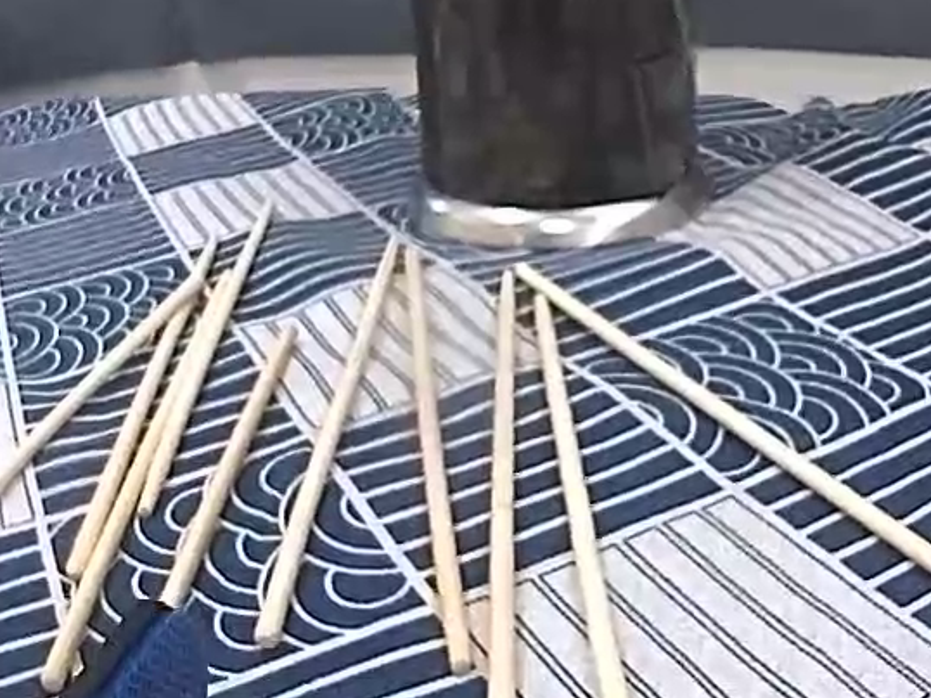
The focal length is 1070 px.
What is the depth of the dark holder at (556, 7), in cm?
37.7
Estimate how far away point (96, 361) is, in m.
0.303
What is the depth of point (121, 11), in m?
0.638
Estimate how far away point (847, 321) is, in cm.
31.9
